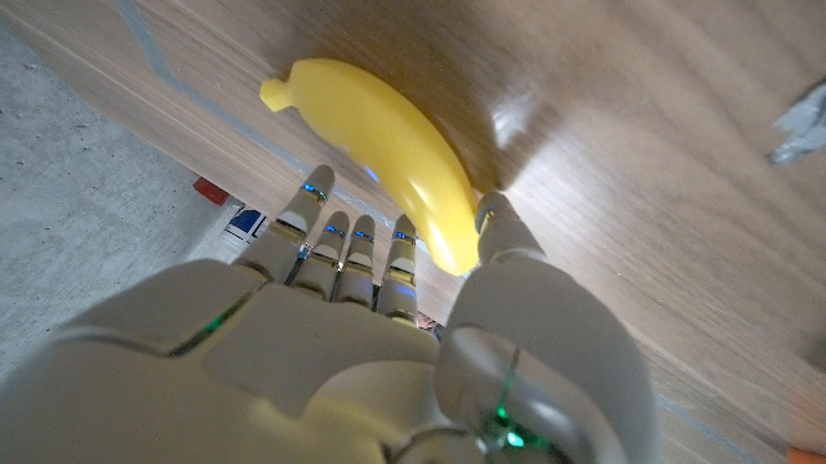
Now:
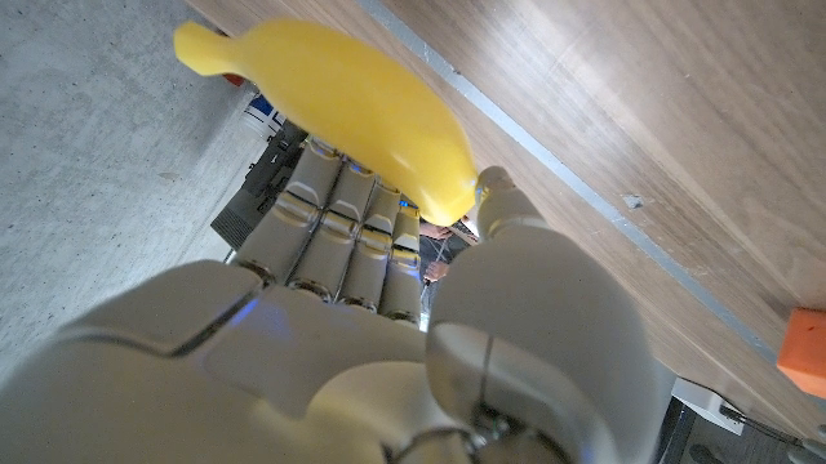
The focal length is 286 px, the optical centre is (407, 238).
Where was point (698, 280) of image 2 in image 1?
[686, 411]
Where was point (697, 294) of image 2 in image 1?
[690, 421]
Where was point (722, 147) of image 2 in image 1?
[667, 323]
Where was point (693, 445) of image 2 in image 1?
out of view
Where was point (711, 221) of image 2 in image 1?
[680, 370]
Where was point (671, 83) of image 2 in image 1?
[606, 276]
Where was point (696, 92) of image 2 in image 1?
[629, 285]
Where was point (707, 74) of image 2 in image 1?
[635, 276]
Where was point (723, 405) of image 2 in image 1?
out of view
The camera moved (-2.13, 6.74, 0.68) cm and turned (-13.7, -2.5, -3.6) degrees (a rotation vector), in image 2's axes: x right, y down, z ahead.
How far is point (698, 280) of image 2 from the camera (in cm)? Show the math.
Same point in image 1: (686, 411)
Lens distortion: small, but non-square pixels can throw off triangulation
Estimated depth ≈ 30.3 cm
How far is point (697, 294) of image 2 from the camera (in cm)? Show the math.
Same point in image 1: (690, 421)
Lens distortion: small, but non-square pixels can throw off triangulation
Estimated depth ≈ 32.9 cm
